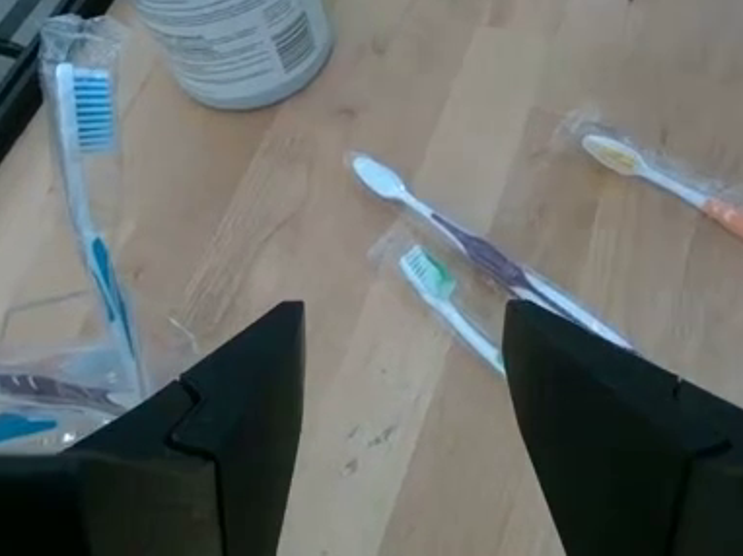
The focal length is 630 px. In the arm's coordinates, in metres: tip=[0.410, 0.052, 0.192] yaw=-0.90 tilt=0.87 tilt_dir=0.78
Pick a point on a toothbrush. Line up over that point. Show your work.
Toothbrush: at (526, 284)
Spot straight below the gripper: (424, 469)
Error right in the picture ≈ 0.054 m
Error up in the picture ≈ 0.079 m
Picture right, in the arm's axes = (cos(yaw), sin(yaw)) = (cos(-0.90), sin(-0.90)) = (0.622, -0.783)
Picture up, in the arm's axes = (-sin(yaw), cos(yaw)) = (0.783, 0.622)
Move = error right · picture right + error up · picture up = 0.054 · (0.622, -0.783) + 0.079 · (0.783, 0.622) = (0.095, 0.007) m
New position = tip + move = (0.410, 0.052) + (0.095, 0.007) = (0.505, 0.059) m
Length of the move = √(0.095² + 0.007²) = 0.095 m
Already lined up (within 0.02 m)? 0.095 ≥ 0.02, so no
